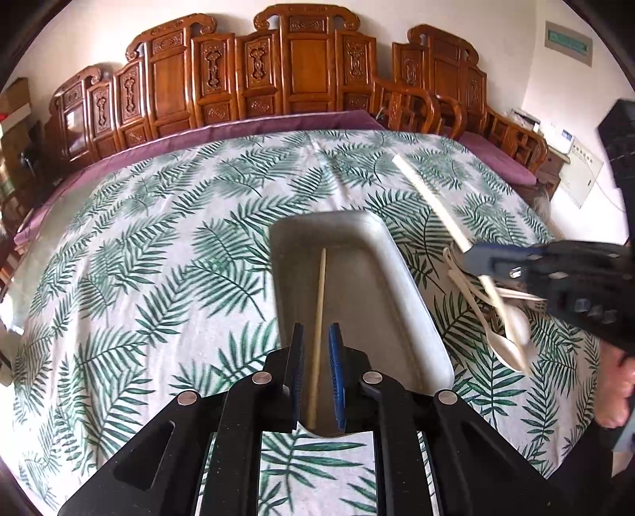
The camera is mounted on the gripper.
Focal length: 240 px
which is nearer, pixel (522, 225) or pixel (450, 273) pixel (450, 273)
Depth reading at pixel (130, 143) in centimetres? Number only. 90.6
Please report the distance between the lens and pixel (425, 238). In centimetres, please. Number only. 32.1
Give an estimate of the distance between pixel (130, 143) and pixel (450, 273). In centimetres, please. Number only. 151.7
